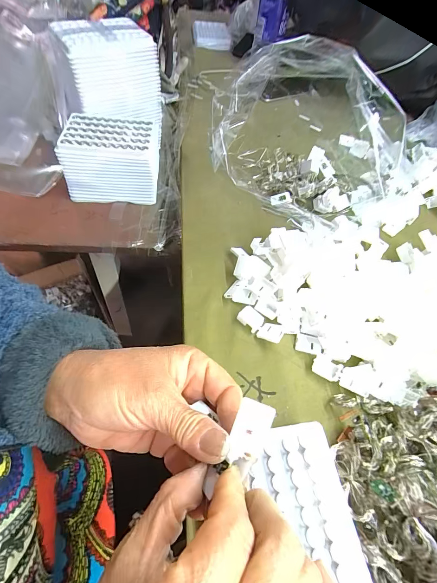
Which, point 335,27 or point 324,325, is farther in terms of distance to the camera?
point 335,27

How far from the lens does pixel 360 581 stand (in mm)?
197

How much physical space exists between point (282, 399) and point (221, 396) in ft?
0.38

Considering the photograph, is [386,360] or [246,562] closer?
[246,562]

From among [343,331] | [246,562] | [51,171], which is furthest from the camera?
[51,171]

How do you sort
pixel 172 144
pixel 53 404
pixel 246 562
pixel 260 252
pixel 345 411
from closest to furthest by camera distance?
pixel 246 562 → pixel 53 404 → pixel 345 411 → pixel 260 252 → pixel 172 144

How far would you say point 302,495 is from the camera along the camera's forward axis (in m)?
0.22

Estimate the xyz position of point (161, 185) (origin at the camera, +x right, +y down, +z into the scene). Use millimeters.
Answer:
(-93, -173, 489)

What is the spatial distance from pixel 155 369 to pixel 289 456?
0.429 feet

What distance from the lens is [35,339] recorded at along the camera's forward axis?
0.19m

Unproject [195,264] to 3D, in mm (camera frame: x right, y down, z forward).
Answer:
(-28, -33, 364)

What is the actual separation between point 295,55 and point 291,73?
1.05 inches

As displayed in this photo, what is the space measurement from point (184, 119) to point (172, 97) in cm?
8.7

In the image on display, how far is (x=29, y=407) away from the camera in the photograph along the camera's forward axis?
17.8 centimetres

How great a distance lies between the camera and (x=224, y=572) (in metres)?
0.11

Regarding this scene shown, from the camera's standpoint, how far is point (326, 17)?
0.52m

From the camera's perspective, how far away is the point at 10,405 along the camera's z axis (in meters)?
0.17

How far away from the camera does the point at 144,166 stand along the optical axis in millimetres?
416

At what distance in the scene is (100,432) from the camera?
0.612ft

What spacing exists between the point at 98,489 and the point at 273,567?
0.28 meters

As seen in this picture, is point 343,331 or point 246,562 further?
point 343,331

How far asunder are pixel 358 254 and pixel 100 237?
34.8 centimetres

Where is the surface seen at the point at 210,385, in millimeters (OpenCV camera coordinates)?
(-5, 62, 195)
